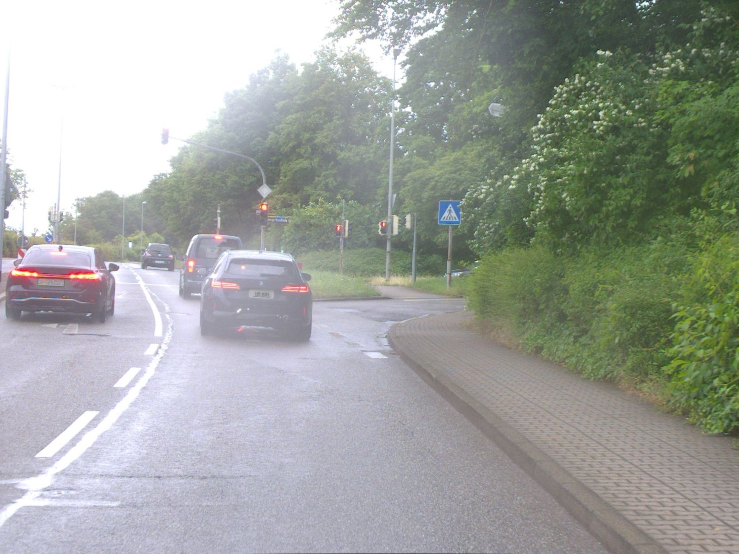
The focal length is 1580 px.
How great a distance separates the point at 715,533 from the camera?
26.5 feet

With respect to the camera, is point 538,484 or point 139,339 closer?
point 538,484

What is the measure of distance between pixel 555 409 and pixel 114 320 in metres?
16.0

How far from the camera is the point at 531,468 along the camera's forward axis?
11.0m

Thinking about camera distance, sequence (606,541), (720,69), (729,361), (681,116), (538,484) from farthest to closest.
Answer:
1. (720,69)
2. (681,116)
3. (729,361)
4. (538,484)
5. (606,541)

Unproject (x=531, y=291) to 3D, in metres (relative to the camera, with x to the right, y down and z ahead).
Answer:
(2.54, 0.22, 24.86)

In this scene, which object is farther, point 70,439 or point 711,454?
point 70,439

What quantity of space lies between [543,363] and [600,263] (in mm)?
1517

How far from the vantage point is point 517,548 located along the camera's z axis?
8.30 meters

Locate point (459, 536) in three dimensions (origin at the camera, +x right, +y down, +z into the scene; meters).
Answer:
(0.49, 1.40, 8.60)

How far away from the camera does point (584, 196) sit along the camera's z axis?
69.9 ft

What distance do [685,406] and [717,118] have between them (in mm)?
5786

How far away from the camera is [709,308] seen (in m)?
13.4

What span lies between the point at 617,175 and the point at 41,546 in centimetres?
1402

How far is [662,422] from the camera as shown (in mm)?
13623

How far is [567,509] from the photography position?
946 centimetres

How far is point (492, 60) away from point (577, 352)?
8002mm

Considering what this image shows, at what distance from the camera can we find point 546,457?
1106 centimetres

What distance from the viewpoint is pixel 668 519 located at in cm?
850

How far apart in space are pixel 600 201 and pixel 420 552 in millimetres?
13288

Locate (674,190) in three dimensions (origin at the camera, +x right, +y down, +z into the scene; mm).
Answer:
(3995, -1130, 20738)

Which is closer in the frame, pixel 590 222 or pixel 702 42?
pixel 590 222

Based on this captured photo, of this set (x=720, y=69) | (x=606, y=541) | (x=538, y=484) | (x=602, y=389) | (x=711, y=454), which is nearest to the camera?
(x=606, y=541)
